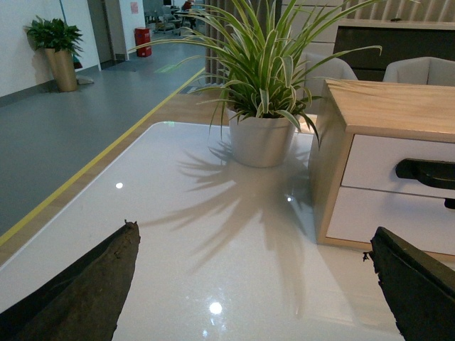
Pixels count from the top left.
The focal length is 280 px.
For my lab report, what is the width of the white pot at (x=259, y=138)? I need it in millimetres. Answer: It measures about 140 mm.
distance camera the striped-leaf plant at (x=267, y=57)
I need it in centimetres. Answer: Somewhere near 54.0 cm.
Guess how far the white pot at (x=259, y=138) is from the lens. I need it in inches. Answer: It's 24.8 in away.
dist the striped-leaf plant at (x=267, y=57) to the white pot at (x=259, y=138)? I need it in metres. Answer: It comes to 0.171 m.
